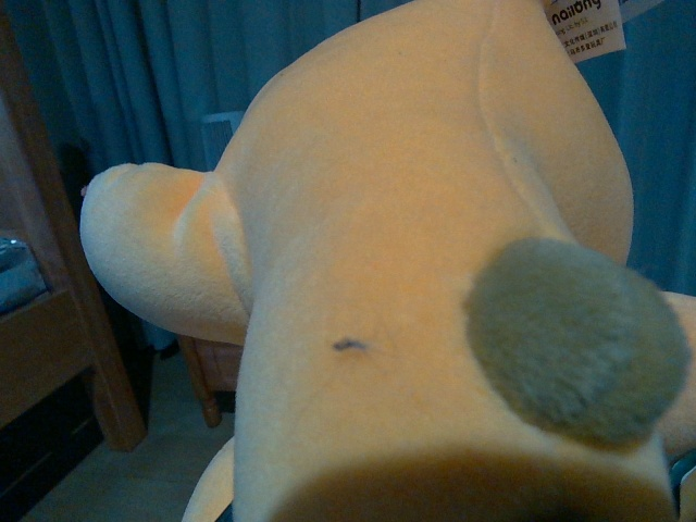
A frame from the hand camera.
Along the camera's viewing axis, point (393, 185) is 6.8cm out.
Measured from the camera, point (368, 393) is 6.4cm away.
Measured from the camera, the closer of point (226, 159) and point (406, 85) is point (406, 85).
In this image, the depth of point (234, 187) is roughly 10.3cm.
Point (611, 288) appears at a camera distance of 6.0cm.
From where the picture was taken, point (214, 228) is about 10.2cm away.
